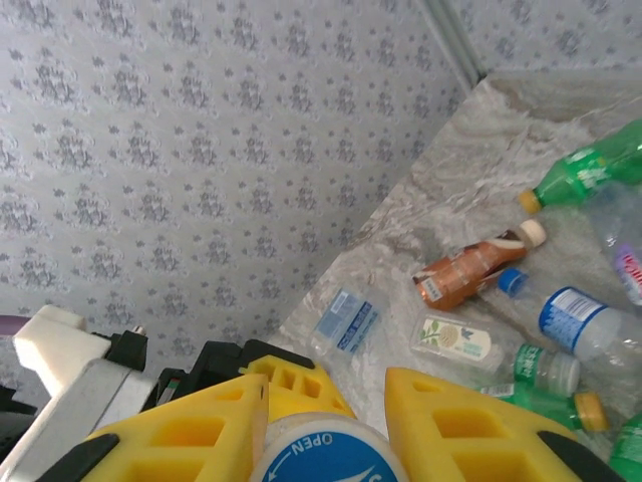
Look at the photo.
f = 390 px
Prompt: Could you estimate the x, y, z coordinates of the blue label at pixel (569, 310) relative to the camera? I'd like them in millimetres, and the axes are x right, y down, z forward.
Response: (230, 65, 361)

